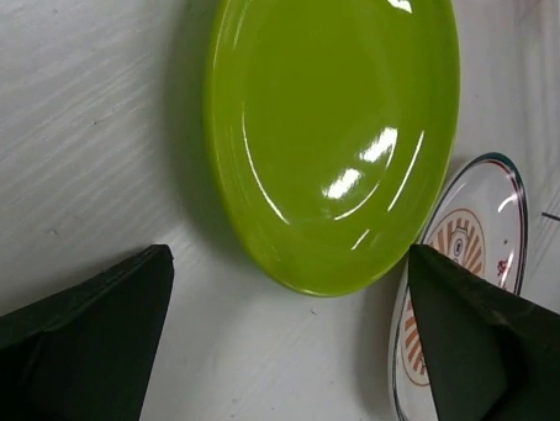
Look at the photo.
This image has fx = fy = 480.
Input: What's the depth to the spot at (167, 298)?
Output: 14.8 cm.
Input: What's the depth to the spot at (9, 300)?
Output: 12.5 cm.
Input: What's the depth to the spot at (233, 185)?
Output: 15.6 cm.
